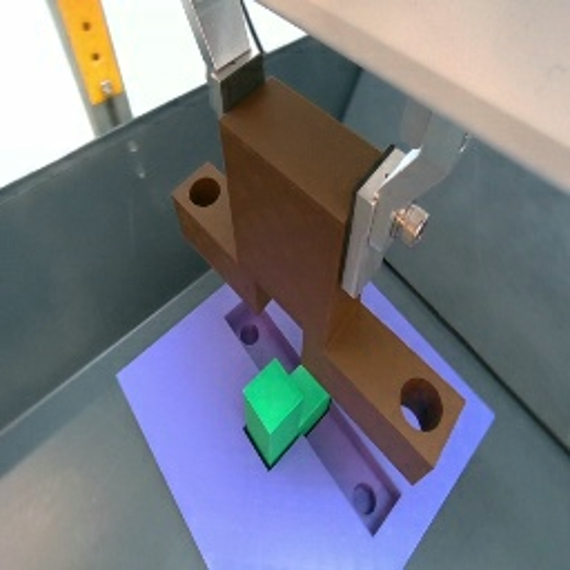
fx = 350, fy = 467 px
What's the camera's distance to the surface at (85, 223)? approximately 31.1 cm
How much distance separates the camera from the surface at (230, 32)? approximately 13.2 cm
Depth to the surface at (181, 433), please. approximately 27.7 cm
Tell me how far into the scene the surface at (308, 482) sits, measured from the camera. approximately 26.3 cm
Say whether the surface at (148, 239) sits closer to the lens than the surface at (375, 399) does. no
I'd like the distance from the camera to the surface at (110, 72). approximately 32.2 cm
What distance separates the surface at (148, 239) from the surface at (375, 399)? approximately 27.6 cm
